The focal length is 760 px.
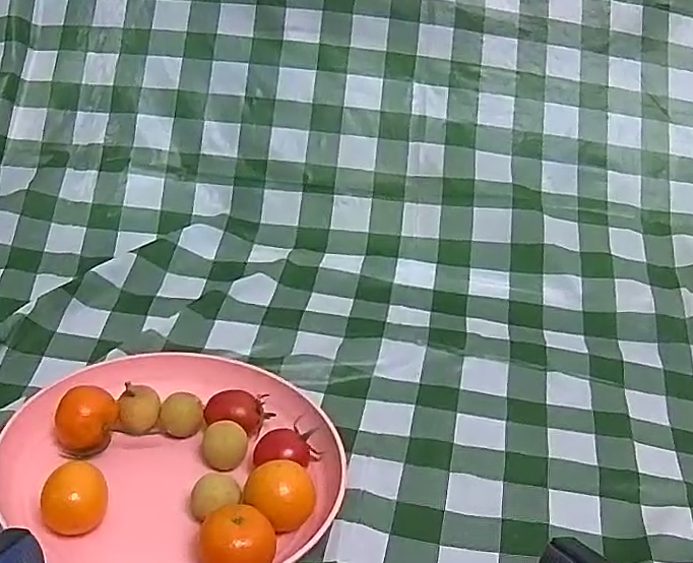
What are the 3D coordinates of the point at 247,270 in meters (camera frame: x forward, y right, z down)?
(0.609, -0.079, -0.009)

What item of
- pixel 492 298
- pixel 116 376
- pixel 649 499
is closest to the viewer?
pixel 649 499

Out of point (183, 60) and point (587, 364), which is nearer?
point (587, 364)

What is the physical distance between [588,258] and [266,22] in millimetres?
356

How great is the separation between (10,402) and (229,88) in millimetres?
352

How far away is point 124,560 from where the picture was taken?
35.6 centimetres

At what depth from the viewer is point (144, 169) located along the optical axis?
0.658 meters

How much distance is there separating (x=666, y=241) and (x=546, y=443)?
0.261m

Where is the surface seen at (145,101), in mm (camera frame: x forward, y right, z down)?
(664, -180, -167)

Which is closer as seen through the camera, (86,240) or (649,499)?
(649,499)

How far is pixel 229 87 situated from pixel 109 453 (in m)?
0.377

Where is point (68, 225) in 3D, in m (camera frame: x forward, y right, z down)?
(0.614, -0.234, -0.051)

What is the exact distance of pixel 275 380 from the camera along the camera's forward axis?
18.32 inches

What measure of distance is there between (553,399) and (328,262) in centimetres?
22.1

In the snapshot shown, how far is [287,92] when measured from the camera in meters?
0.676

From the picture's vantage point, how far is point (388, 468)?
441 millimetres

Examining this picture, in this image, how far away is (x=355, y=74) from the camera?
678 millimetres

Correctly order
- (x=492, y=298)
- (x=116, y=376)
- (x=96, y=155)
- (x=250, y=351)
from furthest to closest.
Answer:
(x=96, y=155), (x=492, y=298), (x=250, y=351), (x=116, y=376)

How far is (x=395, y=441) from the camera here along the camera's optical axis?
0.462 meters

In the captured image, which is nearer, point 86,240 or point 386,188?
point 86,240

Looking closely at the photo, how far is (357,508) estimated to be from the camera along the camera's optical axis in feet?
1.342

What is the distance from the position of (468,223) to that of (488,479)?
0.267 meters

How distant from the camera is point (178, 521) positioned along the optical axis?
383 mm
